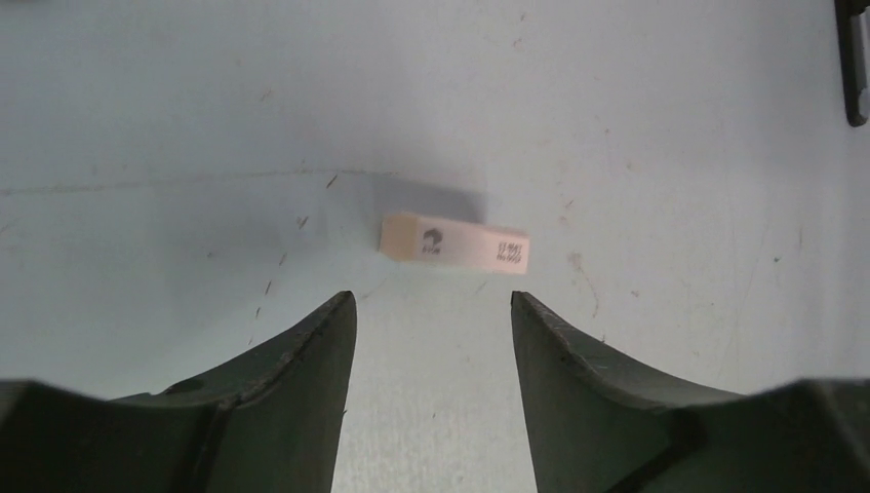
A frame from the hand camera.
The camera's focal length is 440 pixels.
Question: Still short of the small white box near (436, 240) after the jaws advance 2 in straight ahead?
Answer: No

